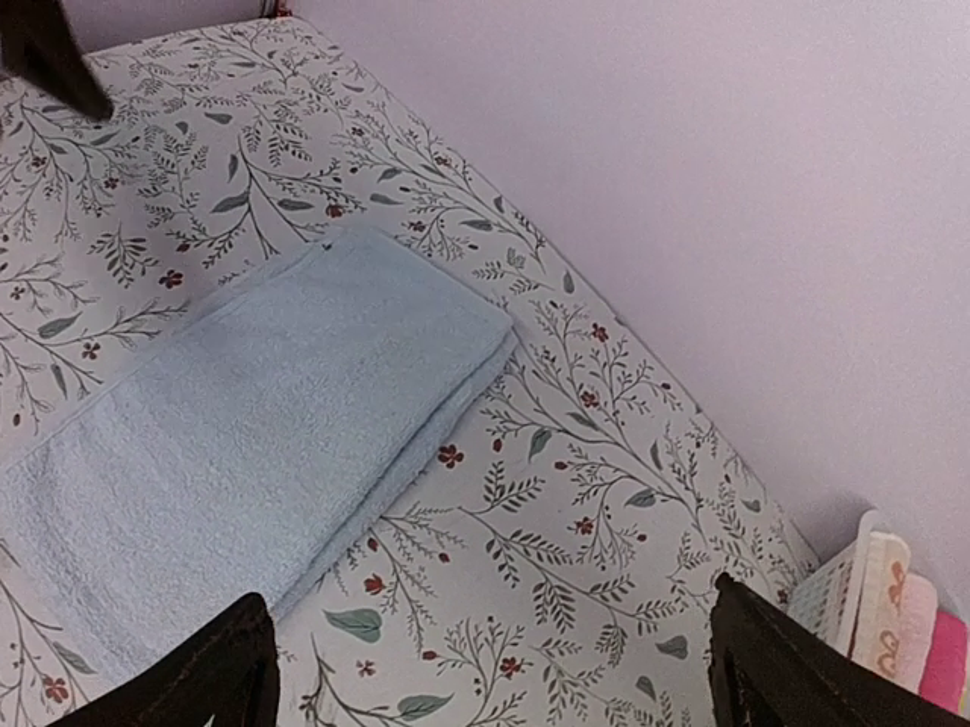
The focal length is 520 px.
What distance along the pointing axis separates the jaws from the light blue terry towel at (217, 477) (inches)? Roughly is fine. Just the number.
6
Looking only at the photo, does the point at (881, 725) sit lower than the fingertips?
yes
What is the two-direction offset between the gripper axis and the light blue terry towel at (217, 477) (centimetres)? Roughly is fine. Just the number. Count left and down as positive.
[+15, +9]
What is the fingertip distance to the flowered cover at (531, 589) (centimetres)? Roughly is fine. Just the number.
24
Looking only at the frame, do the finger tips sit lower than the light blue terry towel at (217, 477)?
yes
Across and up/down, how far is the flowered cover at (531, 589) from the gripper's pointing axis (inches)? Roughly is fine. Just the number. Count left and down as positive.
[-1, +7]
